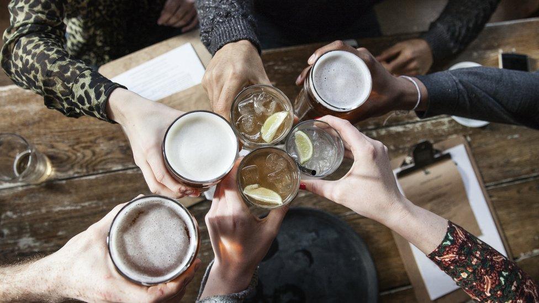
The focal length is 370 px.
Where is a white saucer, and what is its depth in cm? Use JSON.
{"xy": [463, 119], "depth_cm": 77.0}
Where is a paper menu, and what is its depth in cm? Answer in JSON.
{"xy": [482, 219], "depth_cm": 74.7}
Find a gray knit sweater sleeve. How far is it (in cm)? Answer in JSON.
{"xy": [228, 296], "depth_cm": 52.9}
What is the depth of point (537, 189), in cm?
78.9
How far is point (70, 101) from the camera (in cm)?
60.6
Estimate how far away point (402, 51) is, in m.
0.799
